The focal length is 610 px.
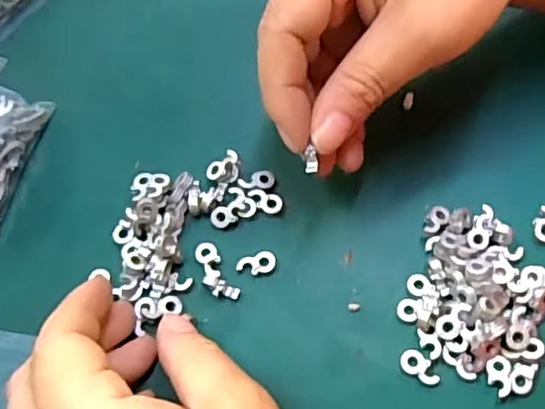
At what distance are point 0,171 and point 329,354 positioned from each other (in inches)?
6.30

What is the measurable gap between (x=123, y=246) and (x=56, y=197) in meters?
0.041

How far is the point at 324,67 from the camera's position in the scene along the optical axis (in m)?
0.243

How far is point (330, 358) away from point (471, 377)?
53 mm

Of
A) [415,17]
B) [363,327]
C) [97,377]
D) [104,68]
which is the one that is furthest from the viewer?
[104,68]

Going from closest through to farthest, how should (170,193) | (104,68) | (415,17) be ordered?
(415,17) < (170,193) < (104,68)

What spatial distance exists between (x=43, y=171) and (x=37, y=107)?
3.2cm

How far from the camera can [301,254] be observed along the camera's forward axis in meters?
0.251

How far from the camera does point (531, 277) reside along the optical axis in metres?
0.233

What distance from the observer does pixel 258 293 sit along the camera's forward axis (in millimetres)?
244

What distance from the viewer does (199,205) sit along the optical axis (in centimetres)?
25.9

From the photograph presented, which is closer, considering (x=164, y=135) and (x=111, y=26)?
(x=164, y=135)

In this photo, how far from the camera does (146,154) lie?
10.92 inches

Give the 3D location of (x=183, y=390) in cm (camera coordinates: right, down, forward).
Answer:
(-2.8, 5.9, 19.5)

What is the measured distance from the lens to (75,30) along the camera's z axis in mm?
311

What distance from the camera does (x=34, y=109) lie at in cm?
28.4

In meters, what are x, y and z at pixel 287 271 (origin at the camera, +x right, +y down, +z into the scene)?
(0.006, 0.027, 0.248)

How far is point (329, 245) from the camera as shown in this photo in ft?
0.828

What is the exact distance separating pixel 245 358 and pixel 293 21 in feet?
0.408

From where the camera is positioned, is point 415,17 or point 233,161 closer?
point 415,17

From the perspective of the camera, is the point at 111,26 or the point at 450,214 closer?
the point at 450,214

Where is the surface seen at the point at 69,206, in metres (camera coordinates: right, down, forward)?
(-0.088, 0.001, 0.269)

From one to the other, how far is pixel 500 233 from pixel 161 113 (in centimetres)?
16.0
